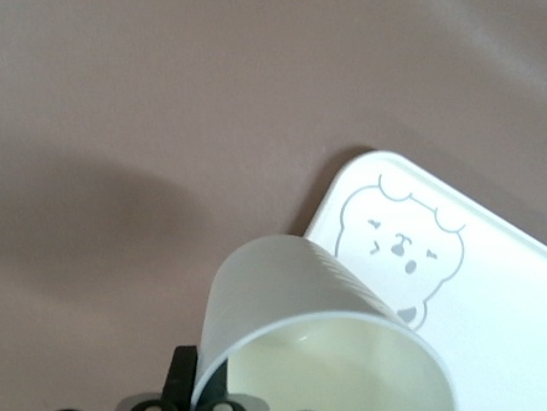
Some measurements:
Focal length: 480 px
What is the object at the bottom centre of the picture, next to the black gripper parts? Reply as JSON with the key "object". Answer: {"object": "white cup"}
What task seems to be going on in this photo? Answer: The gripper seems to be handling a white cup beside or over a white tray.
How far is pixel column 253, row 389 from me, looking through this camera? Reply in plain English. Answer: About 19.4 centimeters from the camera.
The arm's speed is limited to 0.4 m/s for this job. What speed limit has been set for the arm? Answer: The arm's speed limit is 0.4 m/s.
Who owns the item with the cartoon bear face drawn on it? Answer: The photo can't show who owns it, so I can't tell.
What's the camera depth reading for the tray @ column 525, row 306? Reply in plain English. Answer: 37.1 centimeters from the camera.
